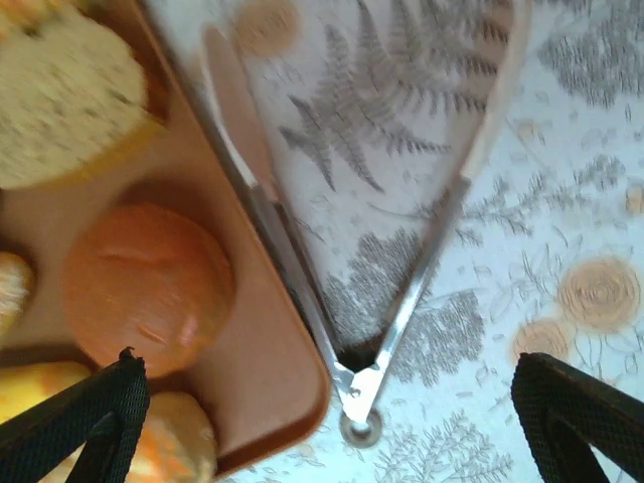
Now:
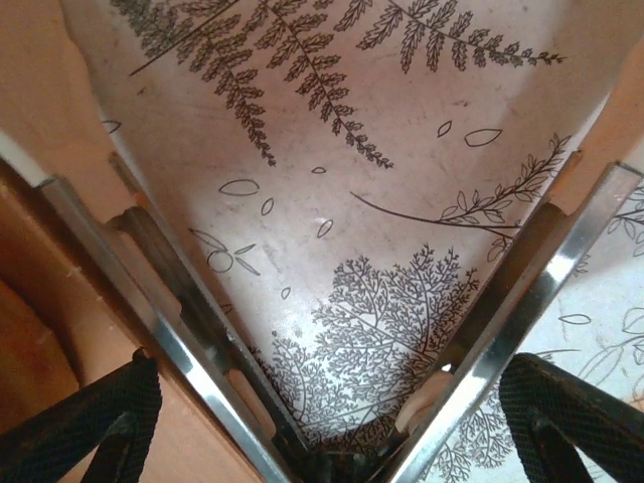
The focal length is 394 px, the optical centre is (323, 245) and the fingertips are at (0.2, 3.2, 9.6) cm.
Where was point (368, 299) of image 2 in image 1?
[374, 255]
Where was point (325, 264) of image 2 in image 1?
[354, 236]
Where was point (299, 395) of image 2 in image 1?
[338, 312]
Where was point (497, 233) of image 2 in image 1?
[433, 221]
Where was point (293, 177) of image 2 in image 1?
[342, 195]
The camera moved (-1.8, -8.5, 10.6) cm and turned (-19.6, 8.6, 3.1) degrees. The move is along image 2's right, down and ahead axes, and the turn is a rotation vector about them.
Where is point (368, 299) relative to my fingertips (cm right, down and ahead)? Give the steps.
In image 1: (374, 255)
Lens distortion: small
Without the rotation = (374, 255) rotated by (19.6, -8.6, -3.1) degrees = (312, 115)
Parallax in y = 115 − 299 = -184 px
Pixels from centre = 115 − 245 = -130 px
Depth = (focal length × move down − pixels from centre × move ahead) / parallax = (394 × (-8.5) − (-130) × 10.6) / (-184) = (-3349 − (-1378)) / (-184) = -1971 / (-184) = 10.7 cm
Right of the camera = (x − centre x) × depth / focal length = (368 − 323) × 10.7 / 394 = 1.2 cm
Down from the camera = (y − centre y) × depth / focal length = (299 − 245) × 10.7 / 394 = 1.5 cm
Offset = (right, down, depth) − fingertips = (1.2, 1.5, 10.7) − (0.2, 3.2, 9.6) = (1.0, -1.7, 1.1) cm
If I closed now, would that point be between the fingertips? no
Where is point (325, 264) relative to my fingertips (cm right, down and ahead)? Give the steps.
In image 1: (354, 236)
Lens distortion: small
Without the rotation = (354, 236) rotated by (19.6, -8.6, -3.1) degrees = (290, 94)
Parallax in y = 94 − 264 = -170 px
Pixels from centre = 94 − 245 = -151 px
Depth = (focal length × move down − pixels from centre × move ahead) / parallax = (394 × (-8.5) − (-151) × 10.6) / (-170) = (-3349 − (-1600.6)) / (-170) = -1748.4 / (-170) = 10.3 cm
Right of the camera = (x − centre x) × depth / focal length = (325 − 323) × 10.3 / 394 = 0.1 cm
Down from the camera = (y − centre y) × depth / focal length = (264 − 245) × 10.3 / 394 = 0.5 cm
Offset = (right, down, depth) − fingertips = (0.1, 0.5, 10.3) − (0.2, 3.2, 9.6) = (-0.1, -2.7, 0.7) cm
If I closed now, would that point be between the fingertips? no
